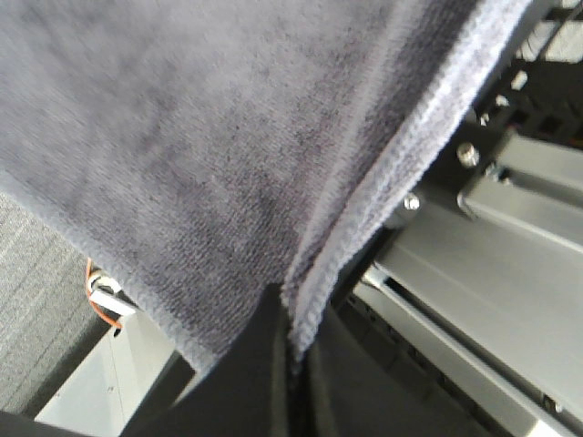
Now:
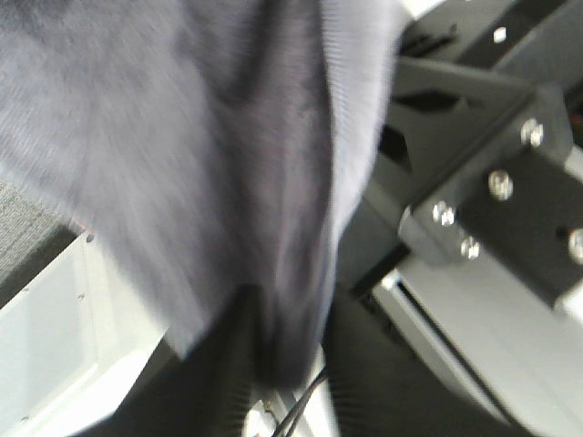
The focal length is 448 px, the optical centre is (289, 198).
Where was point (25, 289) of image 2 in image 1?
[57, 395]
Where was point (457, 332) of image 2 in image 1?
[440, 303]
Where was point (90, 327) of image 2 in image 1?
[120, 416]
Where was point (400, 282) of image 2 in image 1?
[389, 280]
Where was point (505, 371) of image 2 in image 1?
[483, 324]
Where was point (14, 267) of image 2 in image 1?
[45, 376]
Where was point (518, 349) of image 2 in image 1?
[490, 302]
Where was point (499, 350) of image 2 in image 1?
[476, 308]
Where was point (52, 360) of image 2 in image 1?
out of view
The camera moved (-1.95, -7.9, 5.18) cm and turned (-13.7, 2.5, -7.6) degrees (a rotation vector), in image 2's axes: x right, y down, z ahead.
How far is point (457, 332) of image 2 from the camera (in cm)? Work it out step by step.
In image 1: (440, 303)
Lens distortion: small
With the camera's turn undone = (440, 303) rotated by (13.7, -2.5, 7.6) degrees = (407, 210)
Parallax in y = 210 - 332 = -122 px
Pixels from centre = 210 - 198 = 12 px
Depth = (focal length * move down - pixels from centre * move ahead) / parallax = (448 * (-7.9) - 12 * 5.18) / (-122) = (-3539.2 - 62.16) / (-122) = -3601.36 / (-122) = 29.5 cm
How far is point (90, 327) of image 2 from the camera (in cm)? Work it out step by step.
In image 1: (120, 416)
Lens distortion: small
With the camera's turn undone = (120, 416) rotated by (13.7, -2.5, 7.6) degrees = (92, 275)
Parallax in y = 275 - 327 = -52 px
Pixels from centre = 275 - 198 = 77 px
Depth = (focal length * move down - pixels from centre * move ahead) / parallax = (448 * (-7.9) - 77 * 5.18) / (-52) = (-3539.2 - 398.86) / (-52) = -3938.06 / (-52) = 75.7 cm
